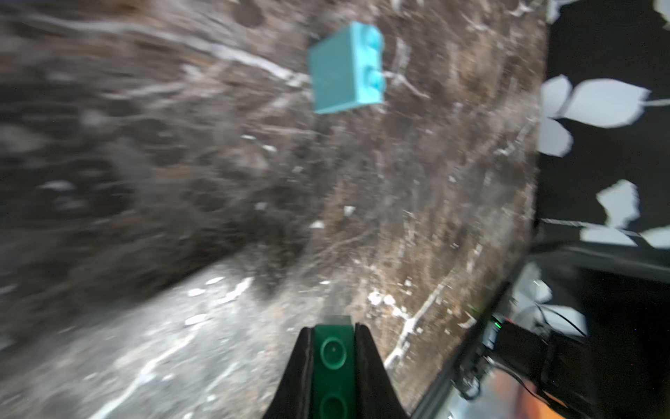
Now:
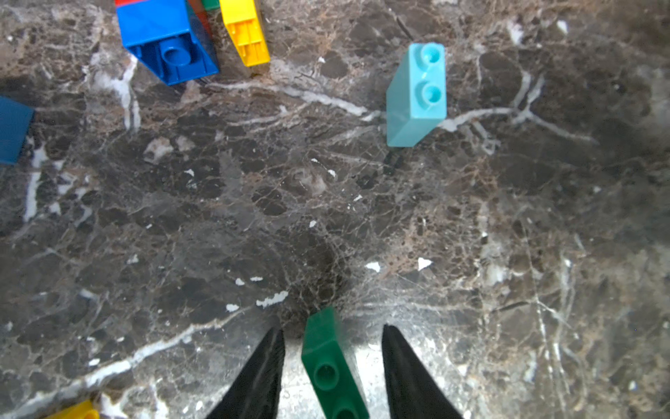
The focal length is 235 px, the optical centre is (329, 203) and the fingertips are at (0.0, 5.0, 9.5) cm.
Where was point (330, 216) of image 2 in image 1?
[276, 193]
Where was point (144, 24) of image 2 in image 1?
out of view
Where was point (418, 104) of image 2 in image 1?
[365, 90]
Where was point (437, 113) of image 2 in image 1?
[376, 97]
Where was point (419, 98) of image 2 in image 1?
[366, 84]
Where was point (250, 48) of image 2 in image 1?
out of view
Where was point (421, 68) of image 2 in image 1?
[365, 52]
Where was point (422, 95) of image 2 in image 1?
[368, 81]
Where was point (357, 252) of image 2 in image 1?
[304, 218]
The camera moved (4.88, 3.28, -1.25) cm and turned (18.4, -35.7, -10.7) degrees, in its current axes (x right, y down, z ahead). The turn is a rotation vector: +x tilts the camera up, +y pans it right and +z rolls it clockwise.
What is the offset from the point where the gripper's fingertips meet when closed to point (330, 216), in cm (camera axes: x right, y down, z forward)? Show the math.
In image 1: (276, 193)
Lens distortion: small
Corrected for the turn = (276, 193) rotated by (-18.4, 35.7, 10.7) degrees = (425, 279)
Shift in x = 425 - 330 = 95 px
Pixels from centre = 425 - 329 = 96 px
Depth = (focal length * move right - pixels from centre * move ahead) / shift = (235 * 4.88 - 96 * (-1.25)) / 95 = (1146.8 - (-120)) / 95 = 1266.8 / 95 = 13.3 cm
Right of the camera = (x - centre x) * depth / focal length = (330 - 329) * 13.3 / 235 = 0.1 cm
Down from the camera = (y - centre y) * depth / focal length = (216 - 203) * 13.3 / 235 = 0.7 cm
Offset = (right, down, depth) - fingertips = (0.1, 0.7, 13.3) - (0.0, 5.0, 9.5) = (0.1, -4.3, 3.8) cm
Between the fingers? no
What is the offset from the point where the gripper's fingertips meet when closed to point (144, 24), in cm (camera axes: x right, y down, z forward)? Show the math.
In image 1: out of view, so can't triangulate
Depth ~ 10.8 cm
Right of the camera ~ -8.5 cm
Down from the camera ~ -7.7 cm
Offset = (right, down, depth) - fingertips = (-8.5, -7.7, 10.8) - (0.0, 5.0, 9.5) = (-8.5, -12.7, 1.3) cm
Between the fingers? no
